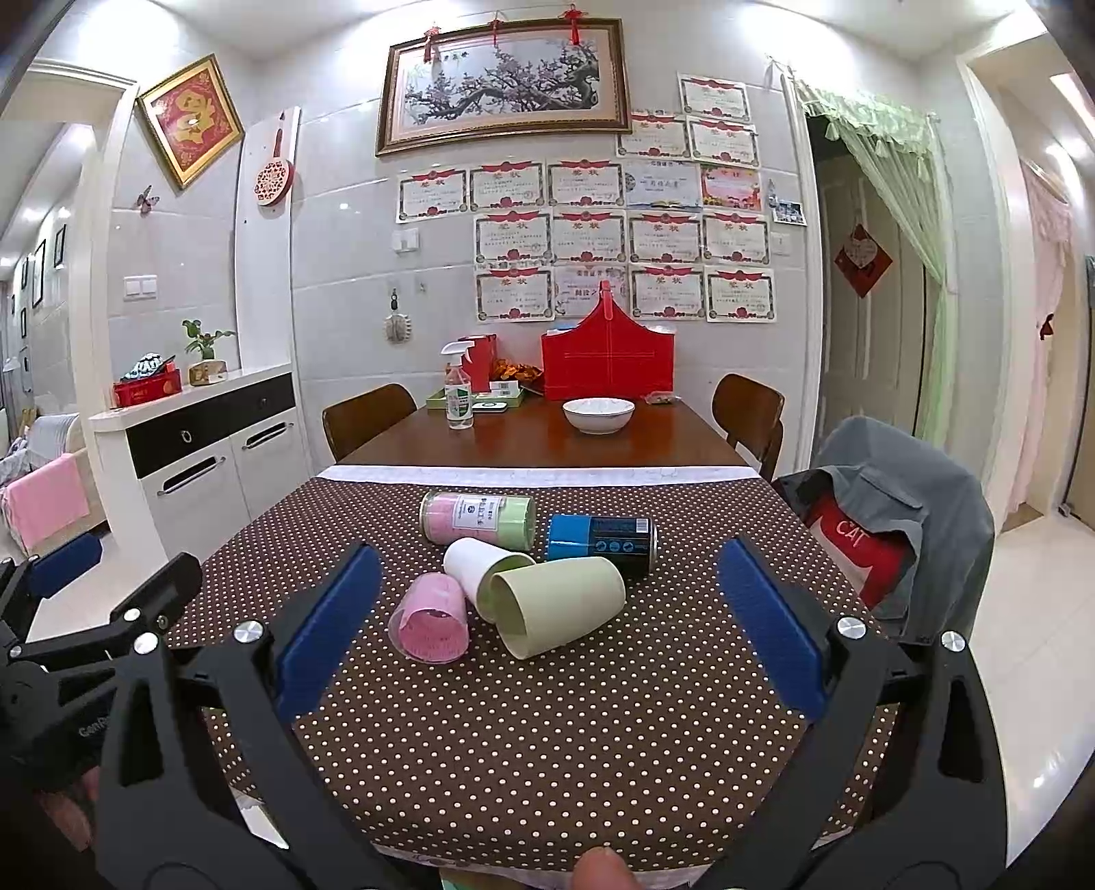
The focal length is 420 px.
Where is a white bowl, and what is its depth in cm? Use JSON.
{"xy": [590, 415], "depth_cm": 93.2}
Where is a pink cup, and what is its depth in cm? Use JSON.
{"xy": [428, 628], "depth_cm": 31.5}
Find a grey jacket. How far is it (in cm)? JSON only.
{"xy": [891, 483], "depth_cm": 56.8}
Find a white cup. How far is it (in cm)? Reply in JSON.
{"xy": [473, 561], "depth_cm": 38.2}
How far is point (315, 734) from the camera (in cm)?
22.1
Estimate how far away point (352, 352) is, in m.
1.548
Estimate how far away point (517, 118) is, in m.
1.259
